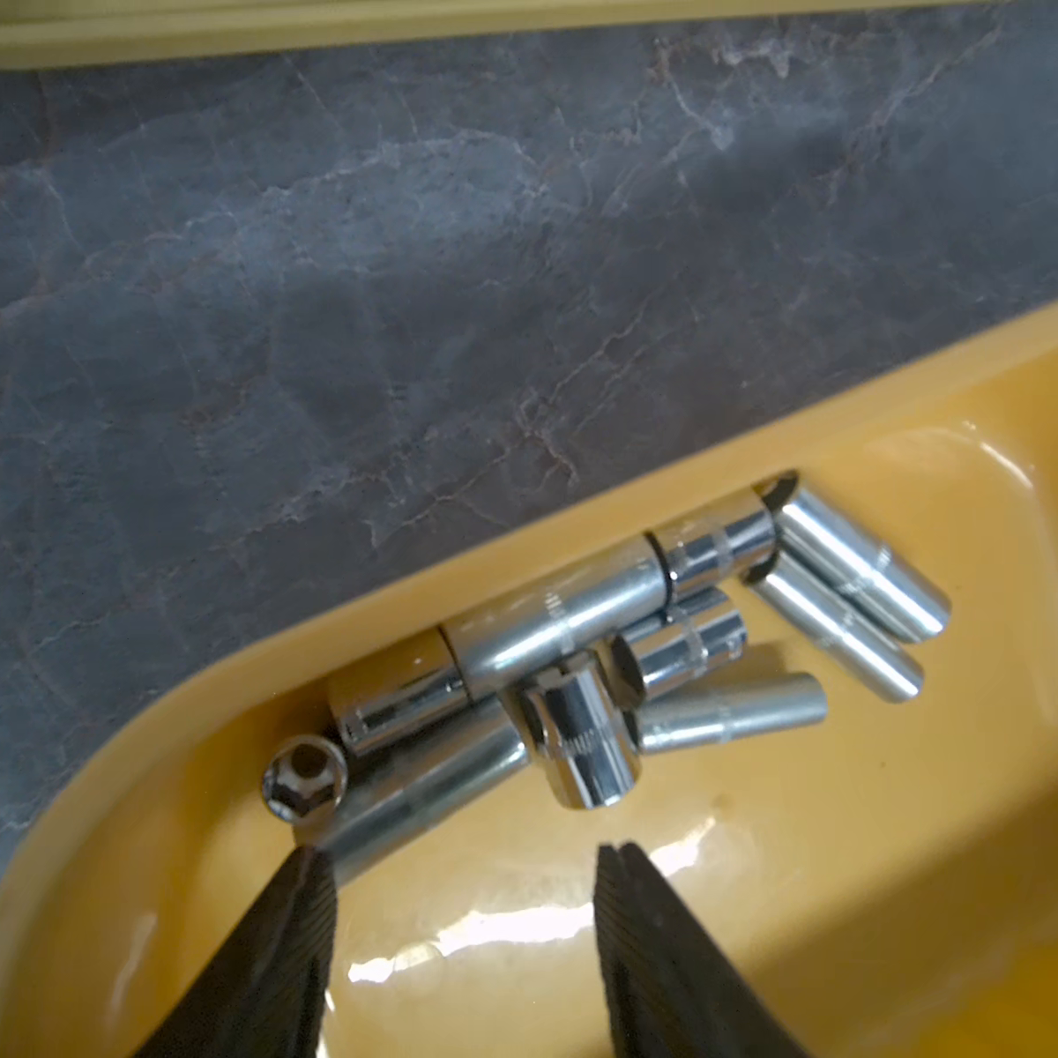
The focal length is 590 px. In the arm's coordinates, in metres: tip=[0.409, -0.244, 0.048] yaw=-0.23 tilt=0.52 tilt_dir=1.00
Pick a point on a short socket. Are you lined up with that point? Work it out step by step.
Short socket: pixel (584, 741)
Going straight down, the gripper lands at: (444, 818)
Error right in the picture ≈ 0.028 m
Error up in the picture ≈ 0.012 m
Picture right, in the arm's axes = (cos(yaw), sin(yaw)) = (cos(-0.23), sin(-0.23)) = (0.974, -0.228)
Picture up, in the arm's axes = (-sin(yaw), cos(yaw)) = (0.228, 0.974)
Move = error right × picture right + error up × picture up = 0.028 × (0.974, -0.228) + 0.012 × (0.228, 0.974) = (0.030, 0.005) m
New position = tip + move = (0.409, -0.244) + (0.030, 0.005) = (0.439, -0.239) m
Length of the move = √(0.030² + 0.005²) = 0.030 m
Lined up (within 0.02 m)? 0.030 ≥ 0.02, so no
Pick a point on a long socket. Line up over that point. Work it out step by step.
Long socket: pixel (428, 786)
Going straight down, the gripper lands at: (444, 818)
Error right in the picture ≈ -0.003 m
Error up in the picture ≈ 0.005 m
Picture right, in the arm's axes = (cos(yaw), sin(yaw)) = (cos(-0.23), sin(-0.23)) = (0.974, -0.228)
Picture up, in the arm's axes = (-sin(yaw), cos(yaw)) = (0.228, 0.974)
Move = error right × picture right + error up × picture up = -0.003 × (0.974, -0.228) + 0.005 × (0.228, 0.974) = (-0.002, 0.006) m
New position = tip + move = (0.409, -0.244) + (-0.002, 0.006) = (0.407, -0.238) m
Length of the move = √((-0.002)² + 0.006²) = 0.006 m
Lined up before moving (within 0.02 m)? 0.006 < 0.02, so yes
